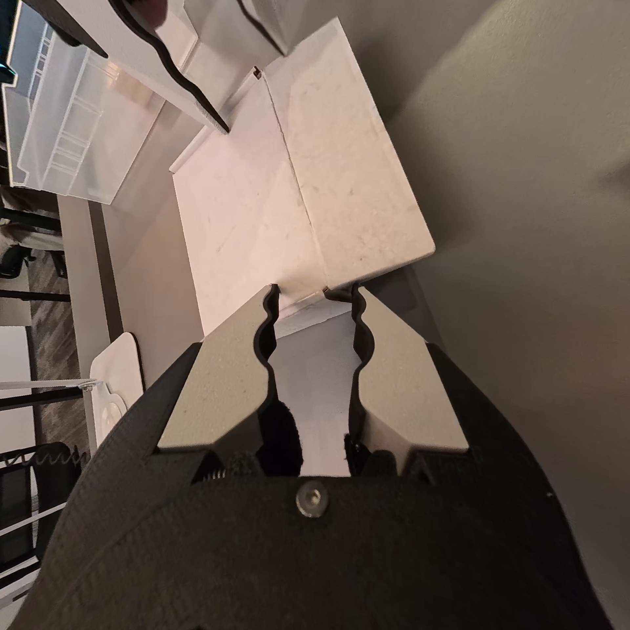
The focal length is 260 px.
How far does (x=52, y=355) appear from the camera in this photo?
10.185 ft

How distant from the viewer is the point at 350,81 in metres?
0.139

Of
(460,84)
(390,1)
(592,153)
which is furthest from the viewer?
(390,1)

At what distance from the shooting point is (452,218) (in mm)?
149

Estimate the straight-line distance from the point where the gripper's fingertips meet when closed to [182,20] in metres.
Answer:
0.354

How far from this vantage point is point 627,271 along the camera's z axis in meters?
0.111

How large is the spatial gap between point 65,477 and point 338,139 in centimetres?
172.4

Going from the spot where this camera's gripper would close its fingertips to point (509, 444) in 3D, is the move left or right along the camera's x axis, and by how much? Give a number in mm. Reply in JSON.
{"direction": "right", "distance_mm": 45}

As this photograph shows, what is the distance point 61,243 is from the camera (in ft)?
7.499

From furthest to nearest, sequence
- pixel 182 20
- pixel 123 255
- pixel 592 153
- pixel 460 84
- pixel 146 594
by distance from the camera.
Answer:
pixel 123 255 → pixel 182 20 → pixel 460 84 → pixel 592 153 → pixel 146 594

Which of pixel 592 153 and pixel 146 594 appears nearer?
pixel 146 594

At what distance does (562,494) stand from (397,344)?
0.113 meters

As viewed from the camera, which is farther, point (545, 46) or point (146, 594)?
point (545, 46)

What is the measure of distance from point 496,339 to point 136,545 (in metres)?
0.156

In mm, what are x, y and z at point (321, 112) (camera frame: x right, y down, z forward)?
(3, -111, 144)

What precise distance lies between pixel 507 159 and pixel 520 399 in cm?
12.2

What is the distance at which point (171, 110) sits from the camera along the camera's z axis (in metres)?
0.322

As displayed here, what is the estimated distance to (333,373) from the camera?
0.187 m

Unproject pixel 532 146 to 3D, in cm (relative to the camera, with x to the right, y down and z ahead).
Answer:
(10.7, -8.3, 13.0)

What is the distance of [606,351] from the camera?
114 millimetres

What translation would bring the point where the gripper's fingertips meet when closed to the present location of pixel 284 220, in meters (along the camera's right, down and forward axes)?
(-0.018, -0.039, 0.000)

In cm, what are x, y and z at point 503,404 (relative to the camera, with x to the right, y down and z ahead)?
(9.5, 4.5, 13.3)

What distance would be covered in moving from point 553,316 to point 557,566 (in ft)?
0.376

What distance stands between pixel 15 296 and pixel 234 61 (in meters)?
1.951

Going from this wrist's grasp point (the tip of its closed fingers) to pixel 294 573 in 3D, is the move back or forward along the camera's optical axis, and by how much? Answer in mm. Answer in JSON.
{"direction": "back", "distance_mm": 111}

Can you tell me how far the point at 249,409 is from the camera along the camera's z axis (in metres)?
0.069

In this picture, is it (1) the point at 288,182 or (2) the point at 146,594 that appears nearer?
(2) the point at 146,594
